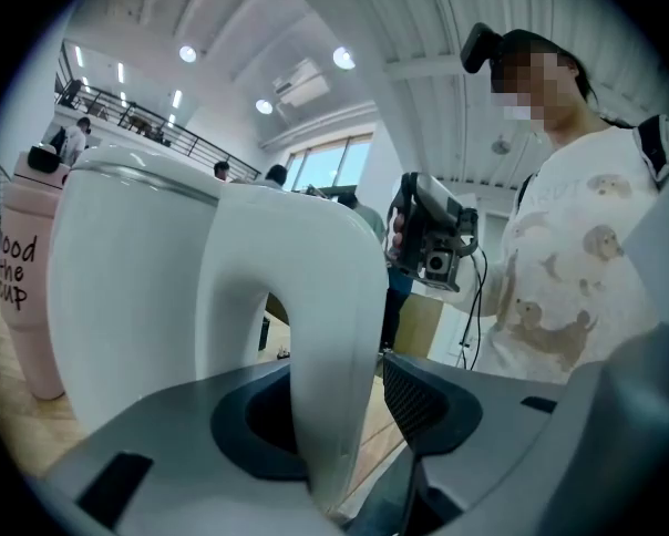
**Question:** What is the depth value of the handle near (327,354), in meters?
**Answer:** 0.053 m

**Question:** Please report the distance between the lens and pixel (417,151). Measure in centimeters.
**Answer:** 182.8 cm

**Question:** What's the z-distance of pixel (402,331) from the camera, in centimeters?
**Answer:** 231.9 cm

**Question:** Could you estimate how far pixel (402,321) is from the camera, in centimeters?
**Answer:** 233.5 cm

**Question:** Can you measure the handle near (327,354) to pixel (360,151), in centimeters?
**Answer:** 456.3 cm

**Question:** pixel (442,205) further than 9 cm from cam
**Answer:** yes

